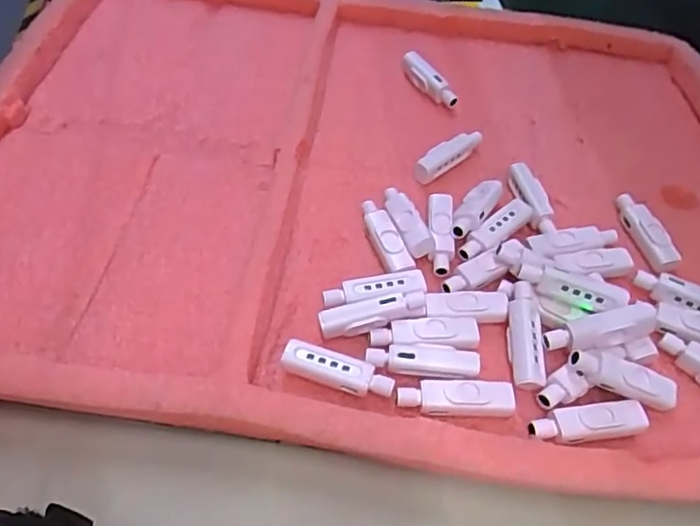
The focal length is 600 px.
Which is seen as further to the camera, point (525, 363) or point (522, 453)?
point (525, 363)

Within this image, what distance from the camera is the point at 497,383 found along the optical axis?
0.977 feet

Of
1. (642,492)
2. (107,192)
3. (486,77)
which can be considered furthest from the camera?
(486,77)

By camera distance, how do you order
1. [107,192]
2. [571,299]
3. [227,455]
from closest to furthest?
[227,455] < [571,299] < [107,192]

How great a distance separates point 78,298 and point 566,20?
43.7cm

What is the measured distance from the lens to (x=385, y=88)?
43.9 centimetres

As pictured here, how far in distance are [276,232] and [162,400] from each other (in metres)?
0.111

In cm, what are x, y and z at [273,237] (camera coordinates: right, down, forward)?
(-4.2, -1.4, 33.6)

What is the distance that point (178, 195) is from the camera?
1.227 ft

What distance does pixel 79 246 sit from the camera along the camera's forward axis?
344 millimetres

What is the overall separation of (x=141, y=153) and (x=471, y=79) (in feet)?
0.822

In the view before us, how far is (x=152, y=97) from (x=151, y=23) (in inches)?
3.81

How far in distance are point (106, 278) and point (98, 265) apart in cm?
1.0

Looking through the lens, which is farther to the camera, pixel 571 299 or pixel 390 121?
pixel 390 121

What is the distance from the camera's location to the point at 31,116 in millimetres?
398

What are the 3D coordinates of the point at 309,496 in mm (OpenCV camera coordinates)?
(-19, 109, 282)

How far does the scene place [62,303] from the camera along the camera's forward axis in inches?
12.53

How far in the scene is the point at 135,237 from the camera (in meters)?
0.350

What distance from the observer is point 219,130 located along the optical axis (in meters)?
0.411

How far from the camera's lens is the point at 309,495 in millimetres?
282

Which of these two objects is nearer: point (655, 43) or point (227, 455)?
point (227, 455)

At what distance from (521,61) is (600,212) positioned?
16.6 cm

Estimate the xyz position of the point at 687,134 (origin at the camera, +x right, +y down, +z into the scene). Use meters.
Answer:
(0.246, -0.094, 0.441)
